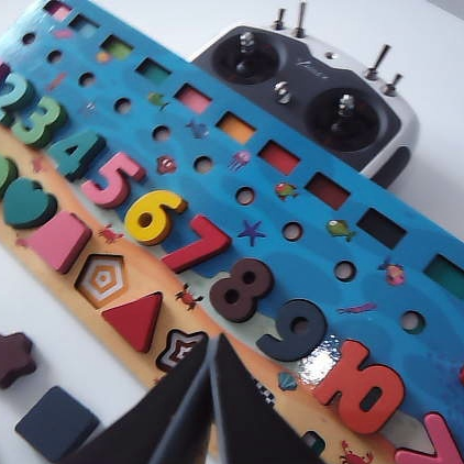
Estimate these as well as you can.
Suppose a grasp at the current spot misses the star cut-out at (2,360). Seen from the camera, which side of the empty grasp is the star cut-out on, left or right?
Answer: Left
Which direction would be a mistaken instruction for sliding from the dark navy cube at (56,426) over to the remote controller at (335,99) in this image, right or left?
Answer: Left
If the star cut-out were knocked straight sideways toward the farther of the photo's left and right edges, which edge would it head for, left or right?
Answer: Right
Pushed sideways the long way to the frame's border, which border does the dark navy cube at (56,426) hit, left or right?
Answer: Right
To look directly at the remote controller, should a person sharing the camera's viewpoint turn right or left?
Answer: Right
